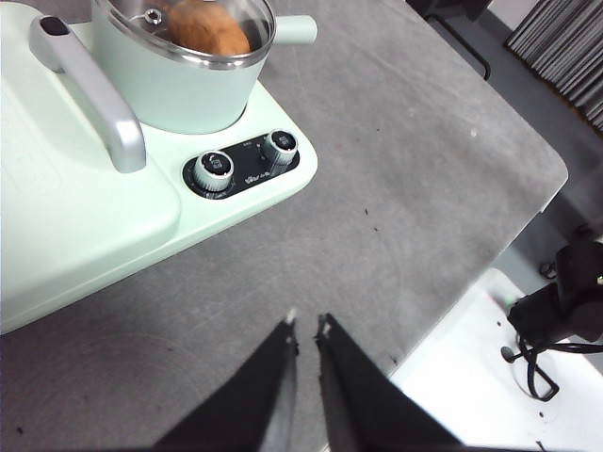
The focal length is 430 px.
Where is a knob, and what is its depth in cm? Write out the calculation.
Location: (214, 167)
Edges: (193, 171), (233, 171)
Size in the image = 233 - 193 = 40 px
Physical size ~ 3.5 cm
Depth = focal length * physical size / size in the image = 430 * 3.5 / 40 = 37.6 cm
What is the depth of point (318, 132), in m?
0.586
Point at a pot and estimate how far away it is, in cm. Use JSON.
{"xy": [185, 60], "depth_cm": 34.2}
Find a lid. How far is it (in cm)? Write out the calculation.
Location: (208, 33)
Edges: (126, 34), (274, 34)
Size in the image = 274 - 126 = 148 px
Physical size ~ 12.9 cm
Depth = focal length * physical size / size in the image = 430 * 12.9 / 148 = 37.5 cm
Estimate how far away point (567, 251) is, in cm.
49.3
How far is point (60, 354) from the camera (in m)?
0.325
